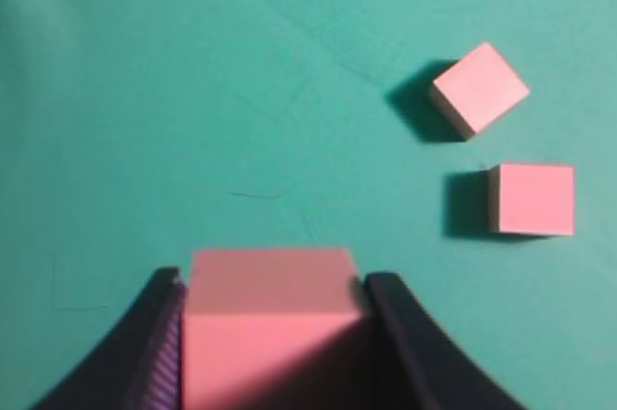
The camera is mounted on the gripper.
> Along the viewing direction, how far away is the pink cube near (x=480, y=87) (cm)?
30.3 cm.
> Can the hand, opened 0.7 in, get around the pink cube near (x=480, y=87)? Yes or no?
No.
